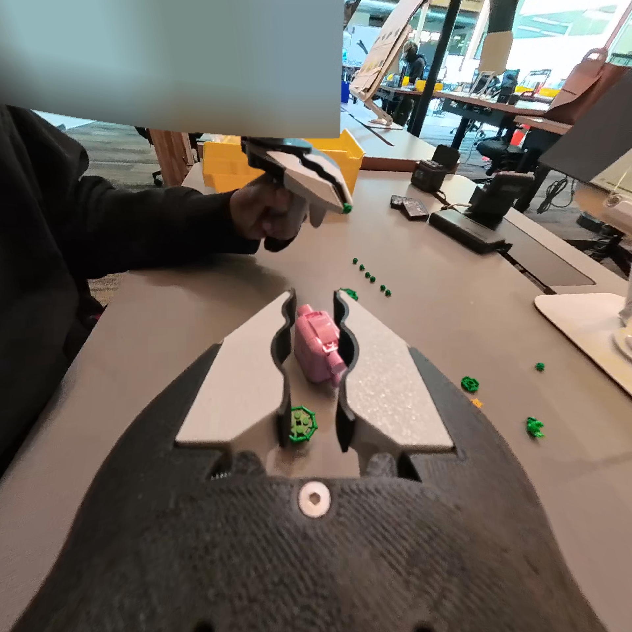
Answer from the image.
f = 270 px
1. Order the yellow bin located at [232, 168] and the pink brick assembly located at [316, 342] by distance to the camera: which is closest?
It looks like the pink brick assembly is nearer.
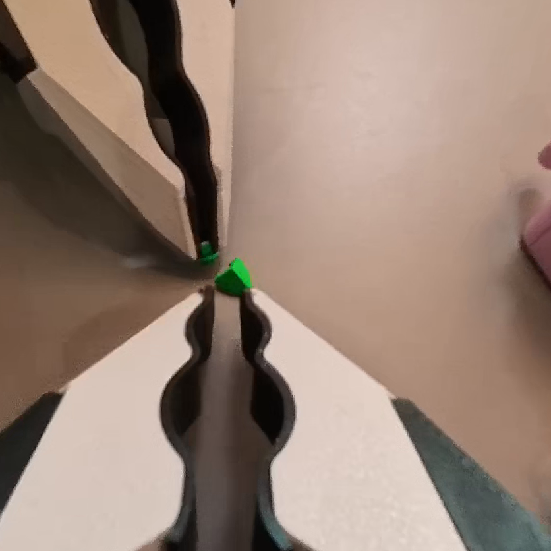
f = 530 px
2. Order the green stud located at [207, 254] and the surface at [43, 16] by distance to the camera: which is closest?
It looks like the surface at [43, 16] is nearer.
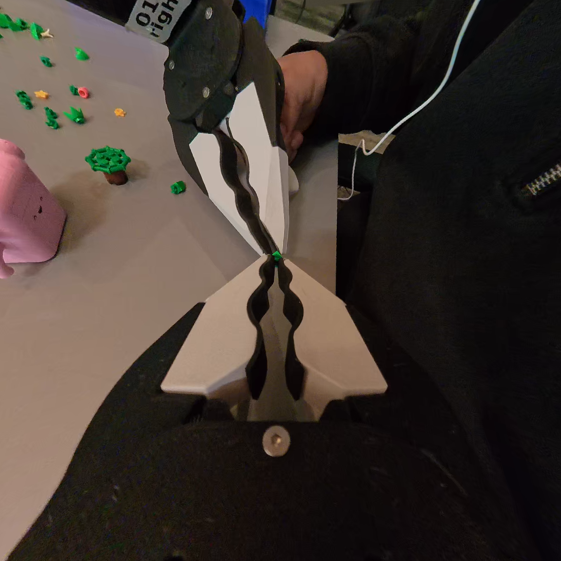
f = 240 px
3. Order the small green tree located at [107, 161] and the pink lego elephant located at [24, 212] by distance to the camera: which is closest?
It looks like the pink lego elephant is nearer.
